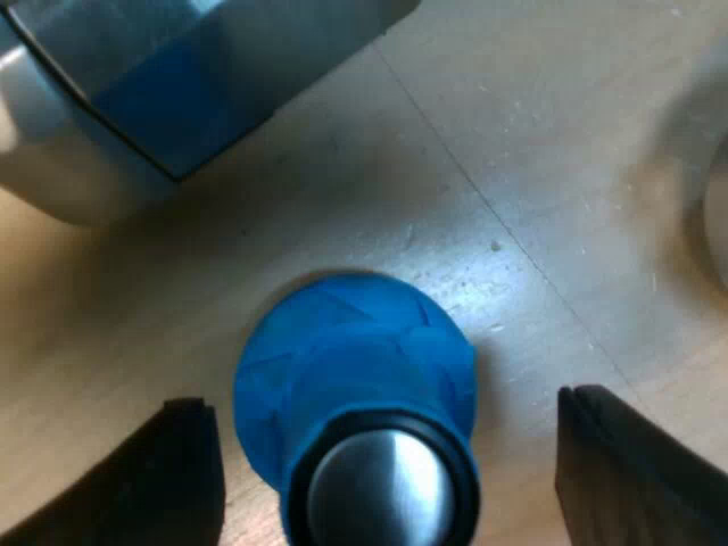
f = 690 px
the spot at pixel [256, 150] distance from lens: 5.8 in
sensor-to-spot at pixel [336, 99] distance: 5.9 in
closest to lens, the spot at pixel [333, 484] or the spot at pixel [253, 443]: The spot at pixel [333, 484]
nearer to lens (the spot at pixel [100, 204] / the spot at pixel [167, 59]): The spot at pixel [167, 59]
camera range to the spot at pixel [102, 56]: 3.7 in
